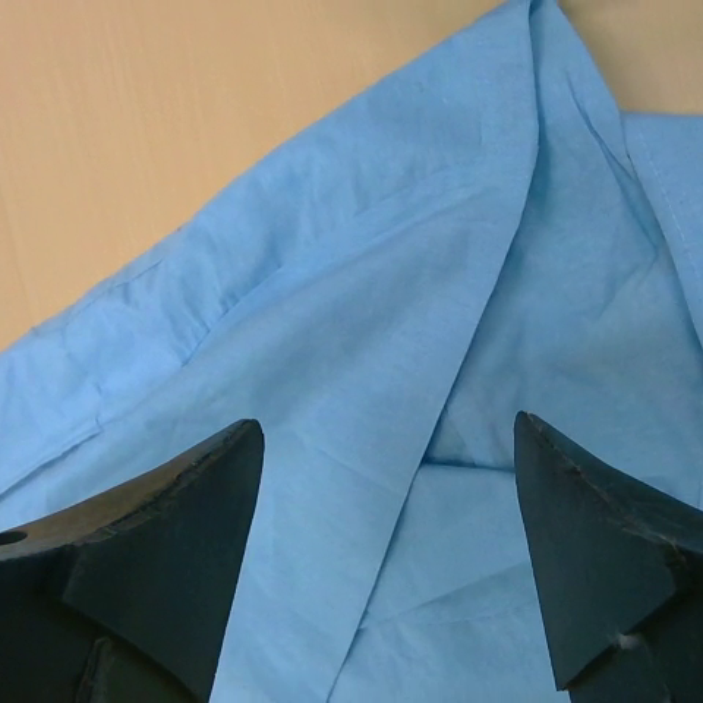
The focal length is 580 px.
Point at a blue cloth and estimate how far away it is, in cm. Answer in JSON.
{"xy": [484, 245], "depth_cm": 23.3}
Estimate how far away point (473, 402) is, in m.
0.236
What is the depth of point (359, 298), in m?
0.251
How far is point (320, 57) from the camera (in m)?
0.262
